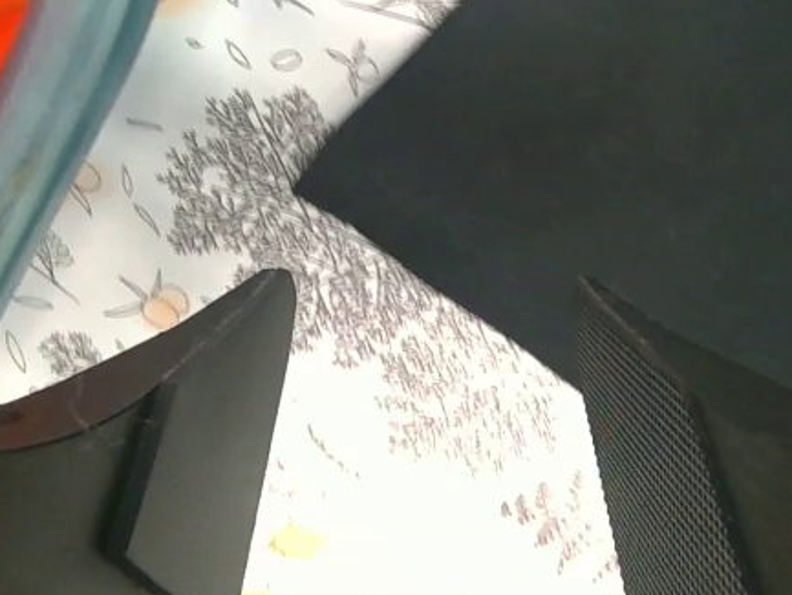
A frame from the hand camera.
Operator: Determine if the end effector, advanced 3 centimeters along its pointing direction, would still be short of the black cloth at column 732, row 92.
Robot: Yes
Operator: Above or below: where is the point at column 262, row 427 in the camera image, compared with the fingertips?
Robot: Below
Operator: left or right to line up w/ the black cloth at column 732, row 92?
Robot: Right
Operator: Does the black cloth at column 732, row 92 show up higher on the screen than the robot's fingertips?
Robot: Yes
